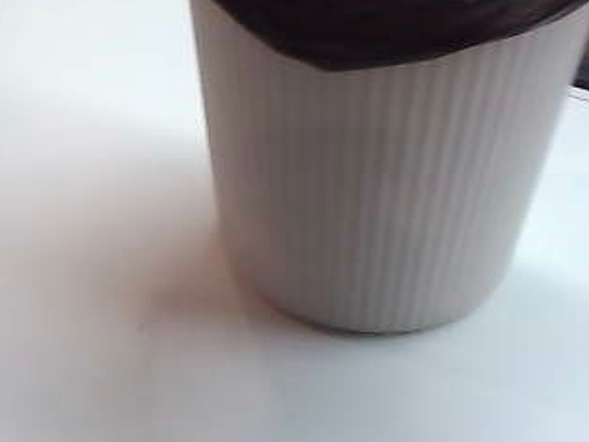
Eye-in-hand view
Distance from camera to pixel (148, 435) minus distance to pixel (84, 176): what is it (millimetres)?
-176
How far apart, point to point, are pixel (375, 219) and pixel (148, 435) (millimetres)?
167
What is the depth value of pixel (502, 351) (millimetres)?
506
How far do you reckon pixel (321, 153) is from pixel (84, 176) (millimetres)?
266
